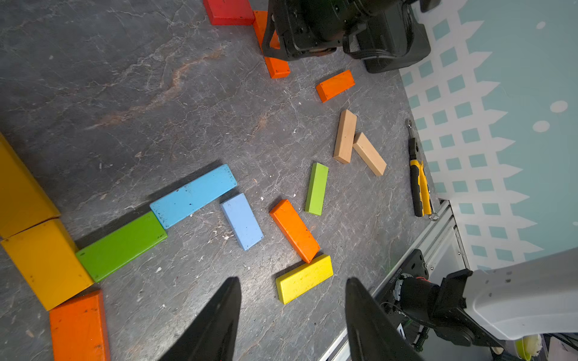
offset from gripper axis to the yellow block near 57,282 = 185 mm left / 55 mm down
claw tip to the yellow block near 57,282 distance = 199 mm
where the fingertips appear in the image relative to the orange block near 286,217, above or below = below
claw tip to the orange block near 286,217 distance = 182 mm
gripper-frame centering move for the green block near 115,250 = 157 mm left / 49 mm down
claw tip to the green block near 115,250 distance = 179 mm
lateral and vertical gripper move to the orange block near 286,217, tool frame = 7 mm left / 85 mm down
